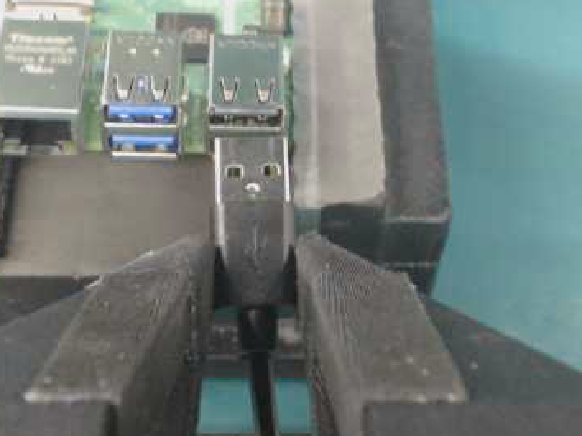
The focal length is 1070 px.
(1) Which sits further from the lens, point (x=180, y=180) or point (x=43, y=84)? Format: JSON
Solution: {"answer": "point (x=180, y=180)"}
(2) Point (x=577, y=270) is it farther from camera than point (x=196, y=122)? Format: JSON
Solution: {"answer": true}
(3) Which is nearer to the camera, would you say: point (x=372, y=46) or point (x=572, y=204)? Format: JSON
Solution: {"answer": "point (x=372, y=46)"}
